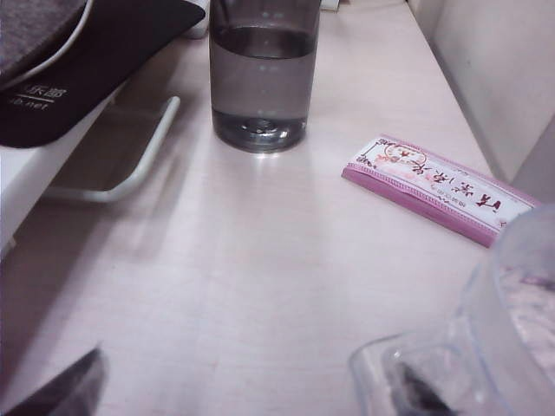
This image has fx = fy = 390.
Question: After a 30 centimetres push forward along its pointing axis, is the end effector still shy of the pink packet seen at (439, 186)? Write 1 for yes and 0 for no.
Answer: 0

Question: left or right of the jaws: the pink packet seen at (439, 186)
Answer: Right

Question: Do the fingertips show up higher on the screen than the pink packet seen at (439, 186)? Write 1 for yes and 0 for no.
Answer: 0

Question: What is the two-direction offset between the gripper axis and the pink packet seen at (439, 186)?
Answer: 10.5 centimetres to the right, then 2.9 centimetres down

